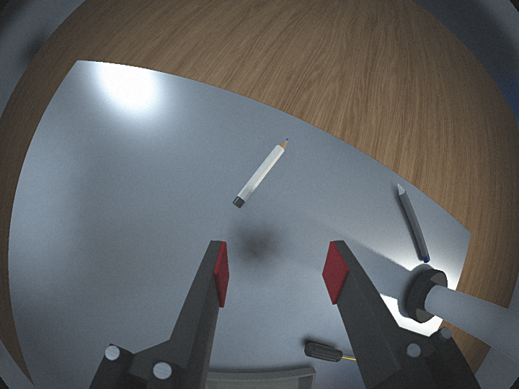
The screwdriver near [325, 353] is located 8 inches from the end effector's fingertips.
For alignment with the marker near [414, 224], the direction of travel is right.
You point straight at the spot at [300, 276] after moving 2 inches to the right and 4 inches down.
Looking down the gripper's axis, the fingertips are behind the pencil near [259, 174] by 5 inches.
